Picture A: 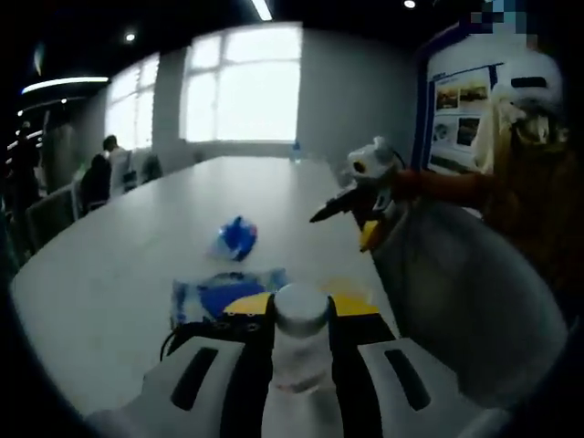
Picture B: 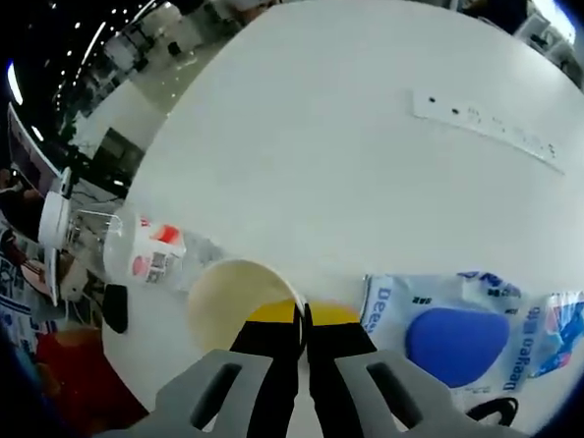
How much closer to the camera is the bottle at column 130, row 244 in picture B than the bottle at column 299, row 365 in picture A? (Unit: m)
0.092

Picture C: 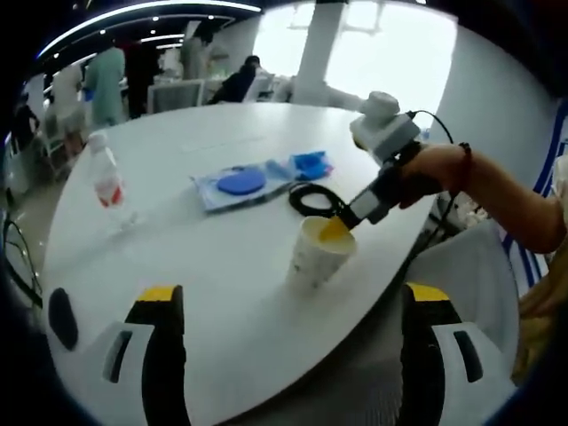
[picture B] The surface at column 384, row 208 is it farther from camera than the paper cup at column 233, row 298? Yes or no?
Yes.

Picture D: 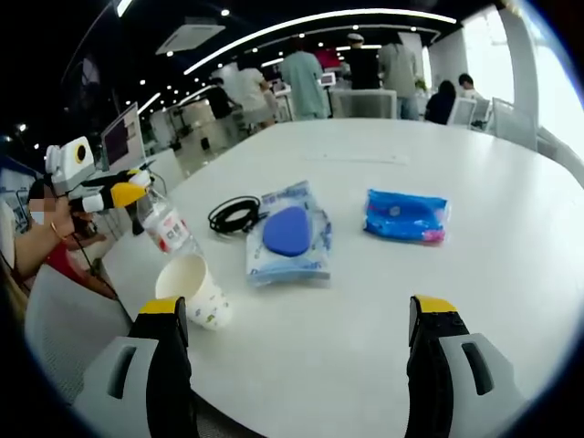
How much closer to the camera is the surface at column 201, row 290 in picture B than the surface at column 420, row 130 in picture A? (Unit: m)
1.674

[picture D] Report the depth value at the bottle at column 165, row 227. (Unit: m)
0.218

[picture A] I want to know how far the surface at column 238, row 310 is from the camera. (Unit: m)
0.085

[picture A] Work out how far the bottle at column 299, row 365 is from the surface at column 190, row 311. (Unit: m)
0.183

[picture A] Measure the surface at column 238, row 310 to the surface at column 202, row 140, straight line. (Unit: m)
2.872

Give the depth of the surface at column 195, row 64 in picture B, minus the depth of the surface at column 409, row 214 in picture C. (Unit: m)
1.738

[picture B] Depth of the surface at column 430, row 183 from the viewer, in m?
0.162

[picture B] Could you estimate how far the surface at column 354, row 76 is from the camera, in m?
0.229

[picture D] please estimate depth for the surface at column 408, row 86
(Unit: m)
1.332

